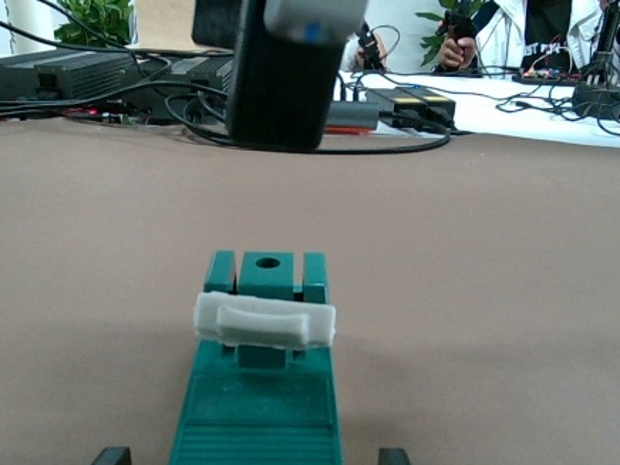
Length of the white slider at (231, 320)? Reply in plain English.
My estimate is 4 centimeters.
